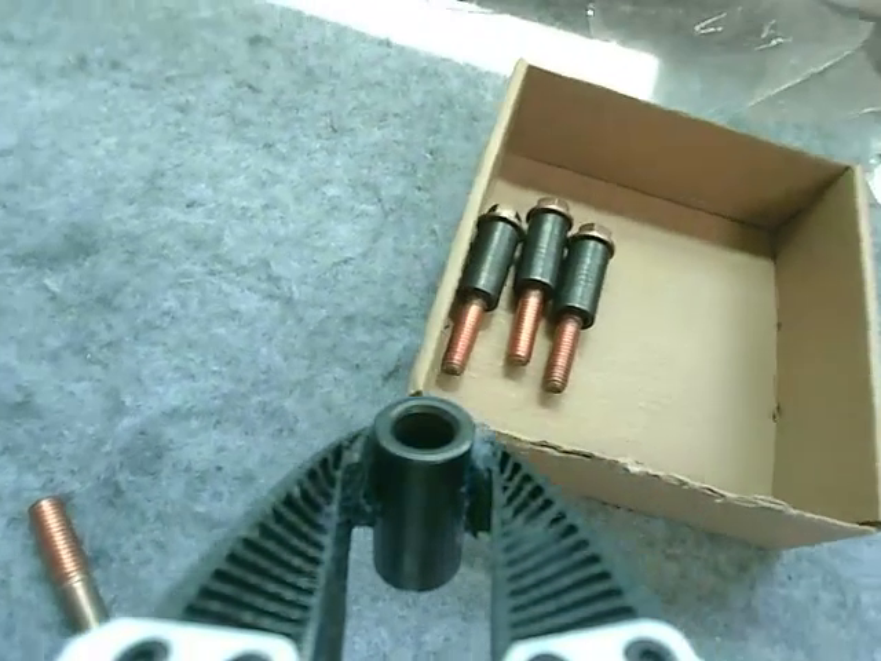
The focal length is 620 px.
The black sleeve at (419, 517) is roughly 19 millimetres across.
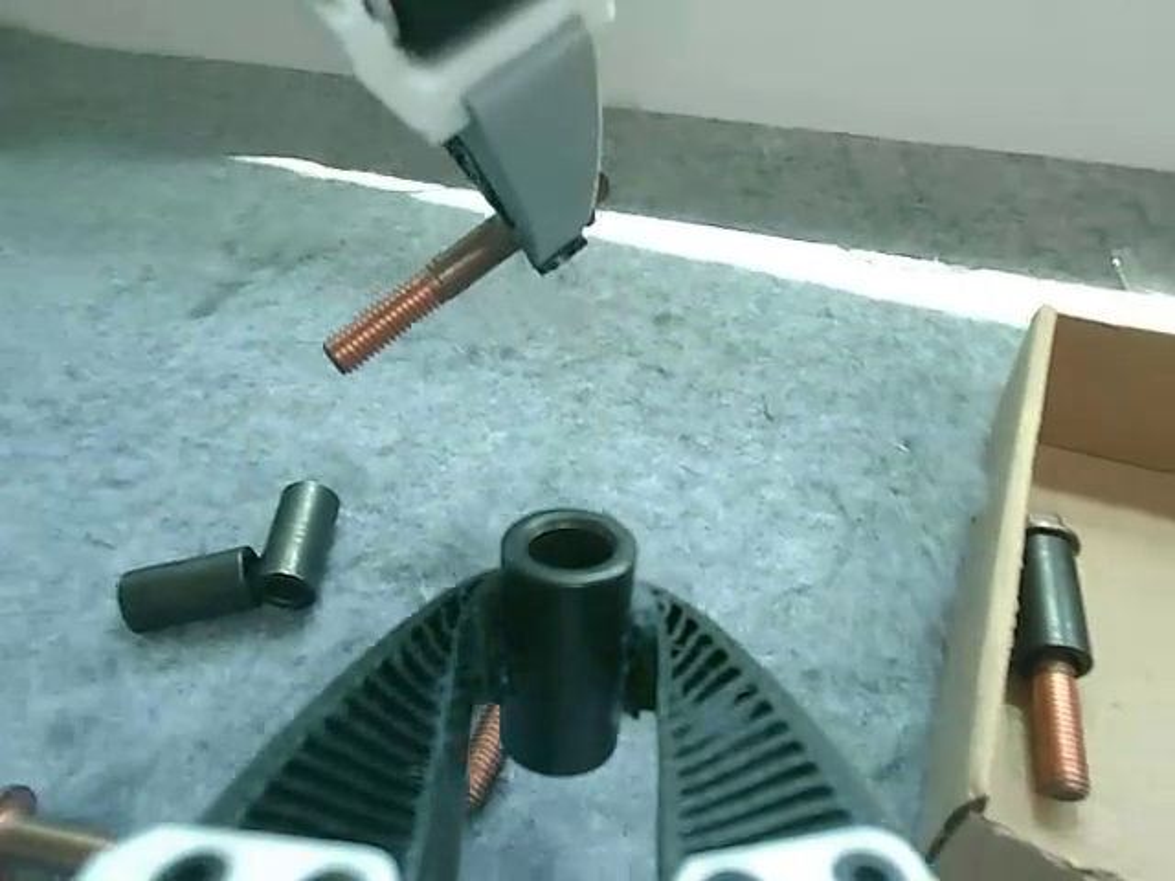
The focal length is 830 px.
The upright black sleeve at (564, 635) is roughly 18 millimetres across.
